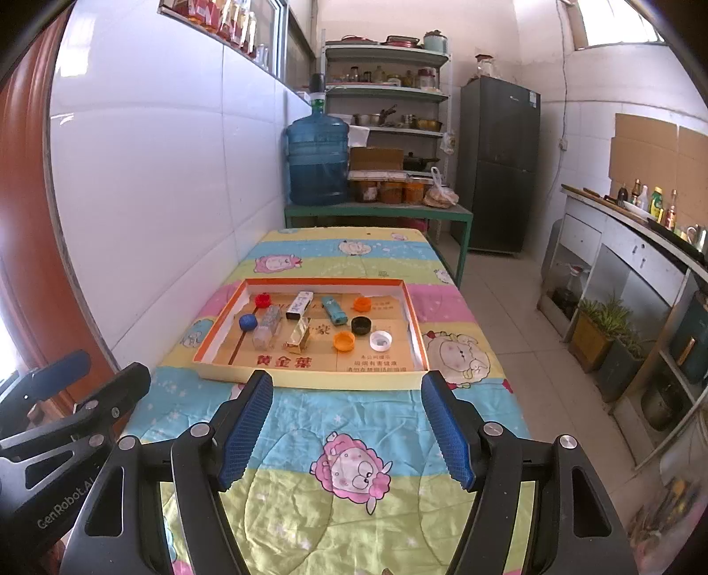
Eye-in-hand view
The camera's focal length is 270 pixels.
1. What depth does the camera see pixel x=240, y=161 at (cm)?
Its depth is about 61.3 cm.
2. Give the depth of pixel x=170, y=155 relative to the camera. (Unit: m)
Maybe 0.334 m.
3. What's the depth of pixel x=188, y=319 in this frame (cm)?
Depth: 43.9 cm.
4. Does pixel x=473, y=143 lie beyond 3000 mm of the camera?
No
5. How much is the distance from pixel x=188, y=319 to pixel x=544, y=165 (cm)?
roughly 254.5 cm
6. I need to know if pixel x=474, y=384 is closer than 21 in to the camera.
Yes
